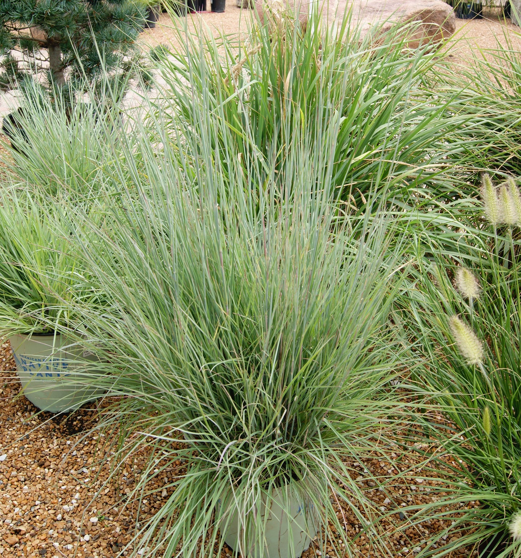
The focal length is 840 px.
1. Find the real distance, not the image one, between the spot at pixel (489,157) and the fountain grass plume seen at (466,341). Give it in m. Roughly is fine.
1.1 m
2. How far does the camera sit from the fuzzy seed head seen at (489,200) in m? Roughly is fine.
1.6 m
3. Check the photo: how much farther is the spot at pixel (358,467) than the fountain grass plume seen at (466,341) in m? Roughly is fine.
0.5 m
4. What's the depth of the ornamental grass clump seen at (317,93) in this frame in m? Roughly is fine.
2.1 m
